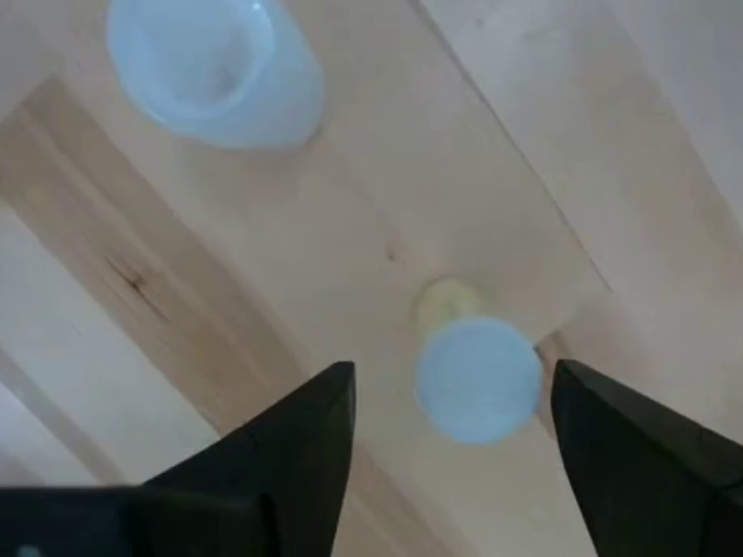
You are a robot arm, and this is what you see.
As a diptych made by cutting this image in two, which panel omits the pale bluish translucent bottle at [219, 72], right or left? Right.
If this image were rotated a full 360 degrees, on which side of the pale bluish translucent bottle at [219, 72] would the large pale blue cap at [478, 374] be, left or right? Right.
If detections are sorted by top-left-origin y in ascending order, which comes first, the large pale blue cap at [478, 374] or the pale bluish translucent bottle at [219, 72]? The pale bluish translucent bottle.
Trimming the image upward from its lower edge, which of the pale bluish translucent bottle at [219, 72] or the large pale blue cap at [478, 374] is the last to be trimmed off? The pale bluish translucent bottle.
